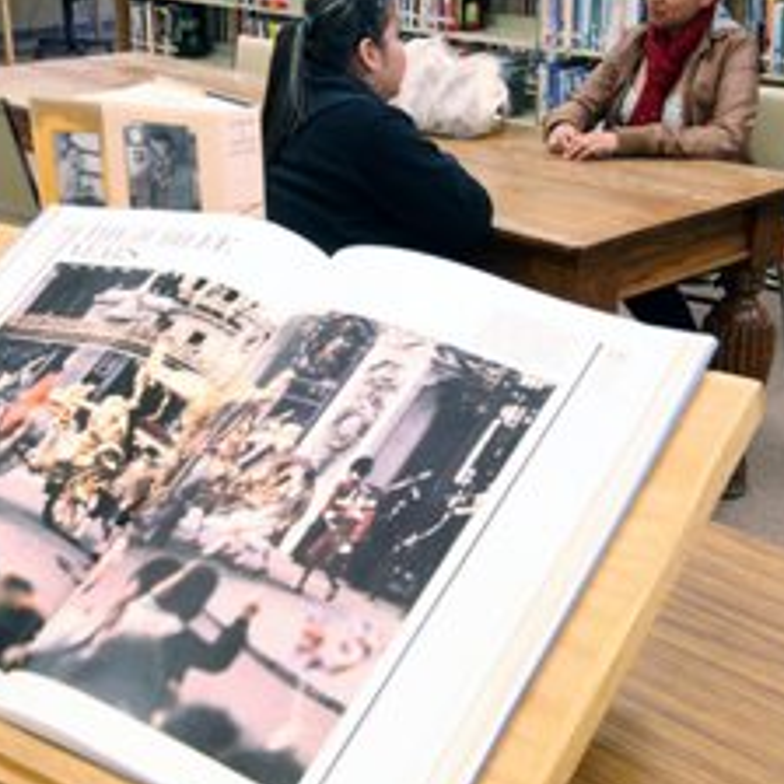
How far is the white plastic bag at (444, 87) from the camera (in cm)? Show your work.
Endpoints: (393, 101), (509, 101)
True size ≈ 28.7 cm
Size in pixels = 509 - 393 = 116 px
Focal length ≈ 1270 px
Distance = focal length * true size / size in pixels = 1270 * 28.7 / 116 = 314.2 cm
